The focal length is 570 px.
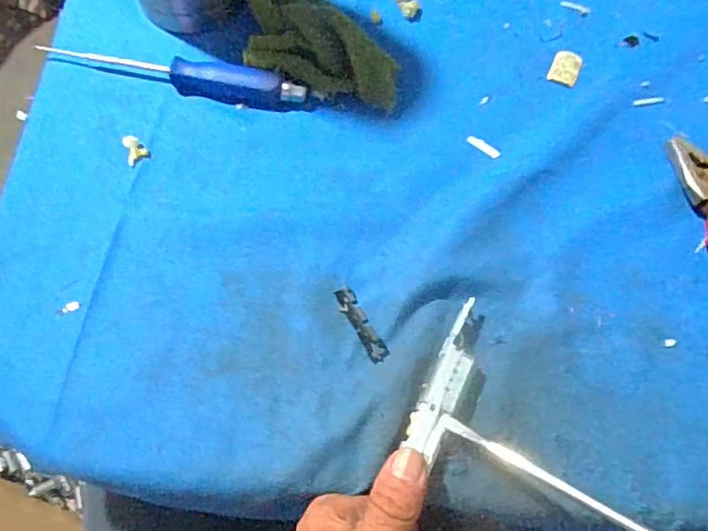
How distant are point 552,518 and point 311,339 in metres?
0.154

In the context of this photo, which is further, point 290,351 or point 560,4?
point 560,4

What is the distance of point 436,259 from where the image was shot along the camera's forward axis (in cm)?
33.8

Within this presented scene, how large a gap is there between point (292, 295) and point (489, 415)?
12.7 cm

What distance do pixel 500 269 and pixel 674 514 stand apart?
150mm

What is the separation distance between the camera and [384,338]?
32.2 cm

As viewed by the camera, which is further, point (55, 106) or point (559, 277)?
point (55, 106)

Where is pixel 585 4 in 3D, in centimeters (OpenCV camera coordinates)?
(16.3, -18.5, 41.5)

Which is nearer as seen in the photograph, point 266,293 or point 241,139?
point 266,293

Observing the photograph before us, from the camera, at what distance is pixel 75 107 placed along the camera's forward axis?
1.240 feet

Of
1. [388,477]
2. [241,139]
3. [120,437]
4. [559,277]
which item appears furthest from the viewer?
[241,139]

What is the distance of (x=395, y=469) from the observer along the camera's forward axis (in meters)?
0.276

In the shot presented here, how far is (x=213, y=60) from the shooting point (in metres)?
0.378

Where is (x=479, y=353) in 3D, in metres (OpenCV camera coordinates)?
(0.069, 0.049, 0.322)

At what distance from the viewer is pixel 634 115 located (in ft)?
1.244

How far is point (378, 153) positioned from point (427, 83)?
2.50 inches

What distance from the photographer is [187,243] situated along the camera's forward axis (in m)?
0.344

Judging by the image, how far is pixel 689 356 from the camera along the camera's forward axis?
325 millimetres

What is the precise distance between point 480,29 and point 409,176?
132 mm

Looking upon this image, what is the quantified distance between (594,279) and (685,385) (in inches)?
2.84

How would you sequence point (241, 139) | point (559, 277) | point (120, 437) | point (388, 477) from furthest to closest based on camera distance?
point (241, 139) → point (559, 277) → point (120, 437) → point (388, 477)

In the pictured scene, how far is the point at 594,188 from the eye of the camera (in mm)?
360

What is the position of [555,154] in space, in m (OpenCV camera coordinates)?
(0.126, -0.070, 0.368)
